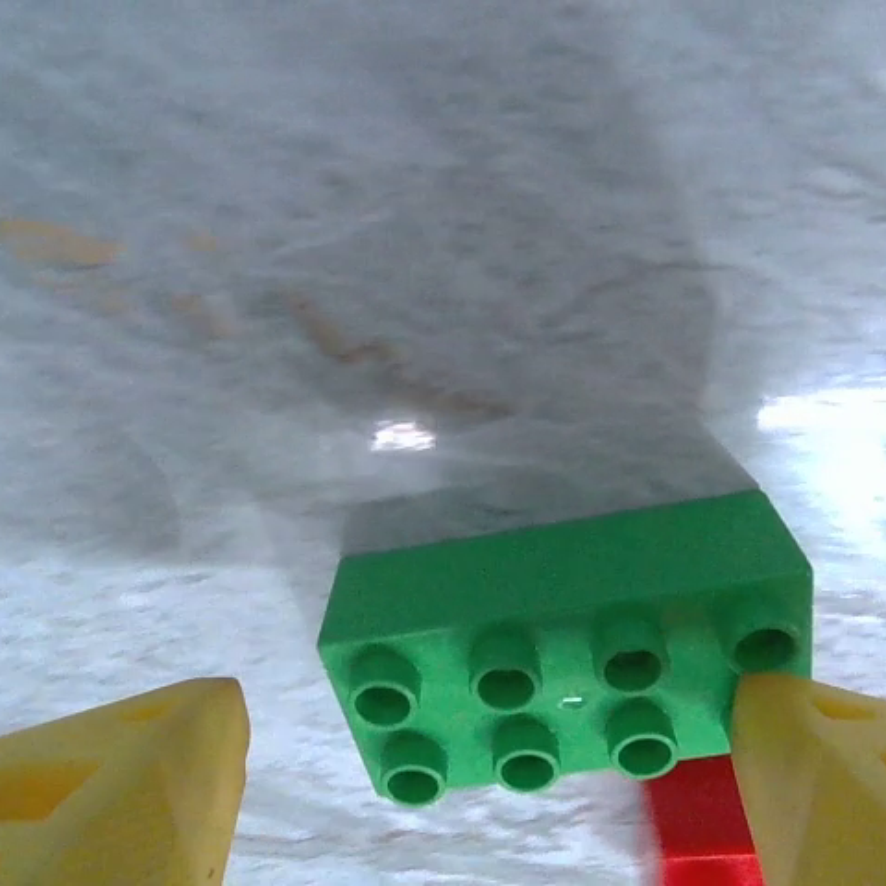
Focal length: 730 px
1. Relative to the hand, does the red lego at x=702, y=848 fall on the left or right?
right
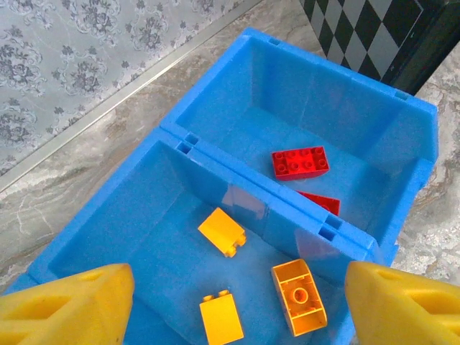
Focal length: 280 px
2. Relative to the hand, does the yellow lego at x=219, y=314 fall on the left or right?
left
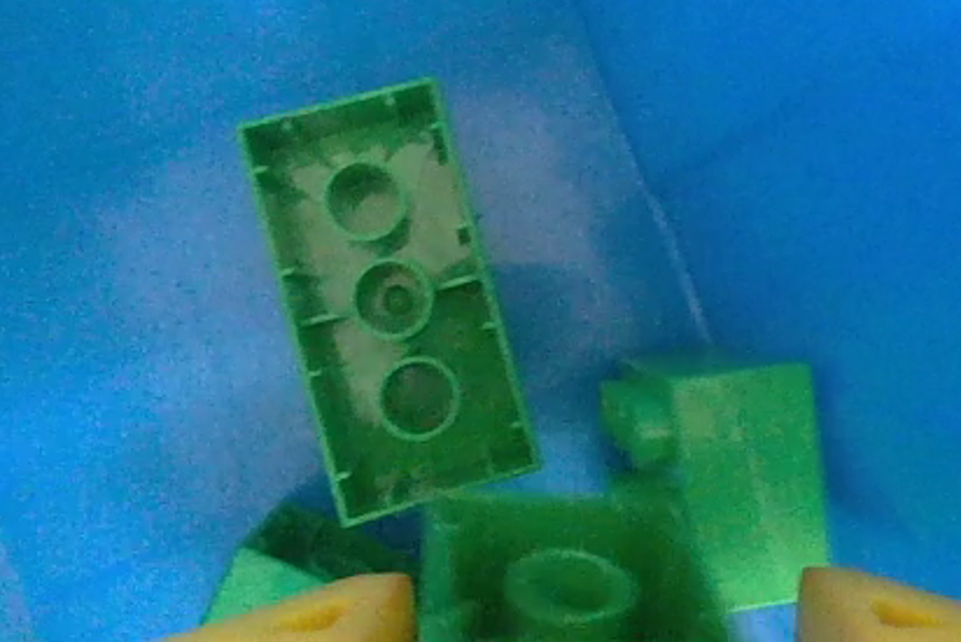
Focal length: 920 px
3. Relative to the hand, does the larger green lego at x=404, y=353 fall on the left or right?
left
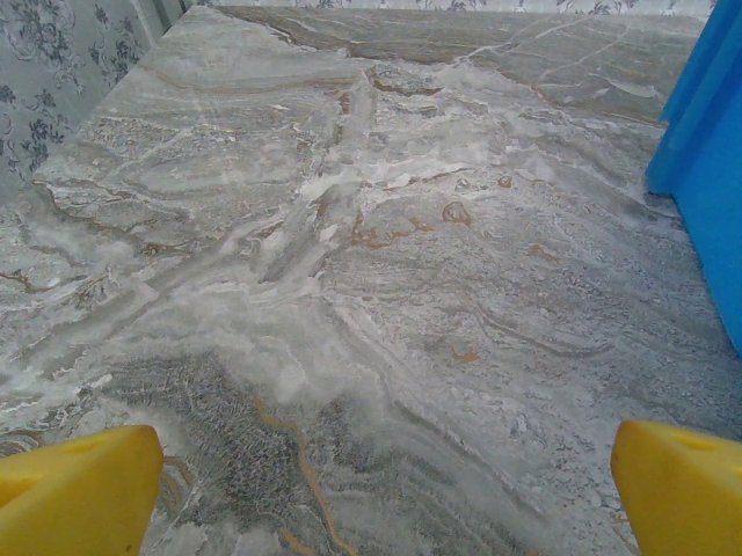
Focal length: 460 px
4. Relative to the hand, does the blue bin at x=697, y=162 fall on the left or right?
right
